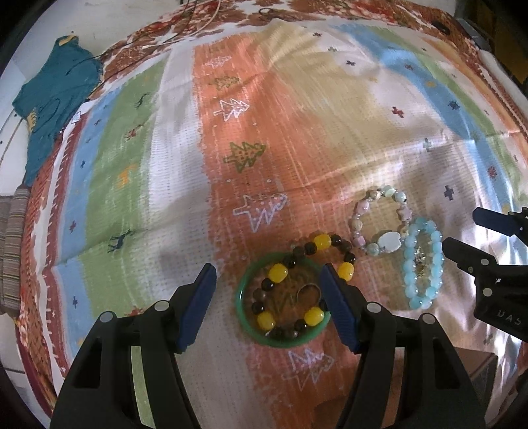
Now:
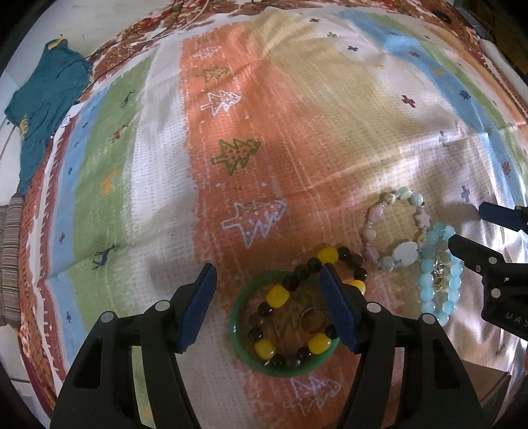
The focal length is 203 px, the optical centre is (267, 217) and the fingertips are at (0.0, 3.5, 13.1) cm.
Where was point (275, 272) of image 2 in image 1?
[277, 253]
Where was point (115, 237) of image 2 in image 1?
[131, 224]
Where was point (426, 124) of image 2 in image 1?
[412, 132]
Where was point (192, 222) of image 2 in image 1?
[206, 210]
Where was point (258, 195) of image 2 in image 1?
[263, 190]
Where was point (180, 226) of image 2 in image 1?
[196, 212]
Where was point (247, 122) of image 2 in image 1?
[254, 128]
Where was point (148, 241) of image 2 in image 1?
[165, 225]
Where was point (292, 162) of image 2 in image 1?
[292, 163]
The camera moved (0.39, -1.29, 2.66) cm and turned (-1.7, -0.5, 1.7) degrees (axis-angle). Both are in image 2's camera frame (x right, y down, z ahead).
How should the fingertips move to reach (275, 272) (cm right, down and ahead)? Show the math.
Same point in image 1: (277, 253)
Lens distortion: small
Without the rotation = (277, 253) rotated by (1.7, 0.5, -1.7) degrees = (280, 246)
Shift in y = 246 - 272 = -26 px
Pixels from centre = 246 - 217 = 29 px
Depth = (focal length × move down - pixels from centre × move ahead) / shift = (203 × (-1.29) - 29 × 2.66) / (-26) = (-261.87 - 77.14) / (-26) = -339.01 / (-26) = 13.0 cm
Right of the camera = (x - centre x) × depth / focal length = (275 - 267) × 13.0 / 203 = 0.5 cm
Down from the camera = (y - centre y) × depth / focal length = (272 - 217) × 13.0 / 203 = 3.5 cm
From the fingertips = (right, down, depth) - fingertips = (0.5, 3.5, 13.0) - (0.0, 3.5, 13.1) = (0.5, 0.0, -0.1) cm
Between the fingers? yes
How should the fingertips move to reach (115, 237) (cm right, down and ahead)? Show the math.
Same point in image 1: (131, 224)
Lens distortion: too large to triangulate
Estimated depth ≈ 14.9 cm
Right of the camera ≈ -14.1 cm
Down from the camera ≈ 1.9 cm
From the fingertips = (right, down, depth) - fingertips = (-14.1, 1.9, 14.9) - (0.0, 3.5, 13.1) = (-14.1, -1.6, 1.8) cm
Between the fingers? no
